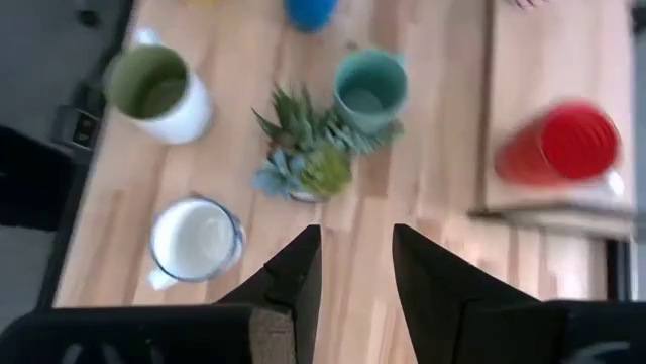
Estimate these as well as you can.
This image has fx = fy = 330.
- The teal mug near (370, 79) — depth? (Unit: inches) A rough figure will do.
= 17
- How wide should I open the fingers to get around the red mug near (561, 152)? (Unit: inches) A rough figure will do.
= 3
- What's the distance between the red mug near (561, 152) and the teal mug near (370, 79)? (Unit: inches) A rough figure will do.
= 9
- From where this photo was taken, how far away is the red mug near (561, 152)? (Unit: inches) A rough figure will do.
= 13
